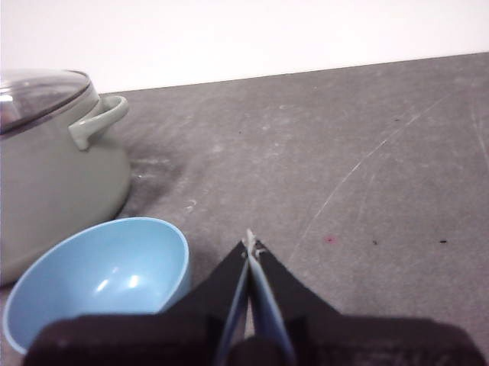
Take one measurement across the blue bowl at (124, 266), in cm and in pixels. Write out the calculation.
True span ≈ 12.2 cm
Edges: (6, 306), (188, 249)
Span in pixels = √((188 − 6)² + (306 − 249)²) = 191 px
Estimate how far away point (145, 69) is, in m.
0.810
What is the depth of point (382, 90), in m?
0.580
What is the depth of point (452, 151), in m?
0.393
